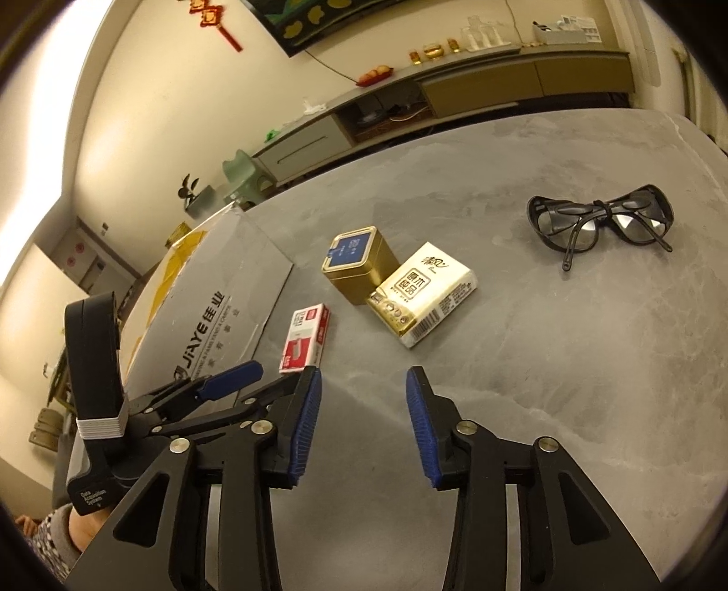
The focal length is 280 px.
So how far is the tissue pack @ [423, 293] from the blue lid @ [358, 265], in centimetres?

About 5.6 centimetres

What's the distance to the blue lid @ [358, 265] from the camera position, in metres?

About 0.219 metres

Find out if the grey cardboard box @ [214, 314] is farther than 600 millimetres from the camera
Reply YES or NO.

NO

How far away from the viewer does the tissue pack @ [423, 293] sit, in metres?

About 0.200 metres

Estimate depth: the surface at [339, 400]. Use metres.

About 0.214 metres

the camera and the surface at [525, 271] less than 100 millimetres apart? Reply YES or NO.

NO

